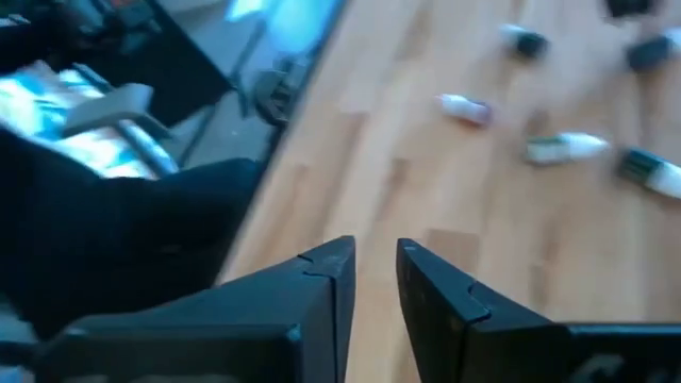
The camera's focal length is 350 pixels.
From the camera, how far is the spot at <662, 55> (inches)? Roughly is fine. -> Approximately 10 in
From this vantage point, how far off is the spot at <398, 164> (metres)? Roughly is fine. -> Approximately 0.31 m
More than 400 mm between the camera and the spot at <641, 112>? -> No
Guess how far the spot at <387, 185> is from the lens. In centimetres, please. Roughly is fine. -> Approximately 30 cm
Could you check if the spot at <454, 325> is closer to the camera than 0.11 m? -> Yes
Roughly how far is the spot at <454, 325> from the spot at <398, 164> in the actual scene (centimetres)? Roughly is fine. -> Approximately 26 cm
